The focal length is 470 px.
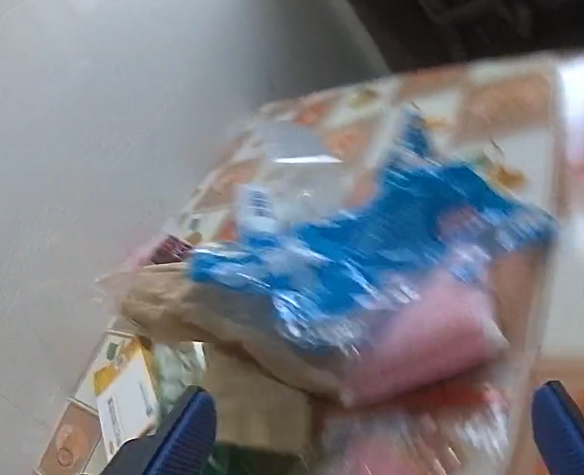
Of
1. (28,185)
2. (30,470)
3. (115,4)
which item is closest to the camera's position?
(30,470)

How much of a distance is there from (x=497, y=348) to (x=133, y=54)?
0.694 meters

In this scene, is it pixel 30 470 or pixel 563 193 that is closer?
pixel 563 193

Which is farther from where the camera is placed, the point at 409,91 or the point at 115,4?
the point at 115,4

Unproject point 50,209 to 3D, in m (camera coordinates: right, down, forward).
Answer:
(-0.329, -0.042, 0.574)

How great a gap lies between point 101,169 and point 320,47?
651 mm

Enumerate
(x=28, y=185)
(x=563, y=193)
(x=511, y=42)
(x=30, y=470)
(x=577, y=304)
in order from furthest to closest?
(x=511, y=42), (x=28, y=185), (x=30, y=470), (x=563, y=193), (x=577, y=304)

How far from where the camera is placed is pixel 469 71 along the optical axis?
0.475 meters

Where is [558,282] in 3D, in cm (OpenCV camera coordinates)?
(15.4, 2.5, 24.2)

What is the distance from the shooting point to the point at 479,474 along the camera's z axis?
0.645ft

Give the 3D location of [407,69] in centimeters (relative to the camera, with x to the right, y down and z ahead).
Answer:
(32.2, -49.7, 129.1)

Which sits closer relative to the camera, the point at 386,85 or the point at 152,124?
the point at 386,85

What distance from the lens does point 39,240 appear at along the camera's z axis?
55.7 cm

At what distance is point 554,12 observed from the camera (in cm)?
115.9

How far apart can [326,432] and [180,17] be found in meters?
0.753

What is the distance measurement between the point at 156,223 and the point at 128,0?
1.266 ft

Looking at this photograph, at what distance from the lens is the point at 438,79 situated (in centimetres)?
50.4

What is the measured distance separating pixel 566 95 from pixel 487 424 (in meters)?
0.294

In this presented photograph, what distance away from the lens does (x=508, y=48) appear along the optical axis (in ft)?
4.469

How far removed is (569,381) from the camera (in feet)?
0.649

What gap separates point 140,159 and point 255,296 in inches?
20.86

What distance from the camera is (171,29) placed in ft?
2.480

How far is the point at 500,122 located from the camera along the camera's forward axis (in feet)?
1.248
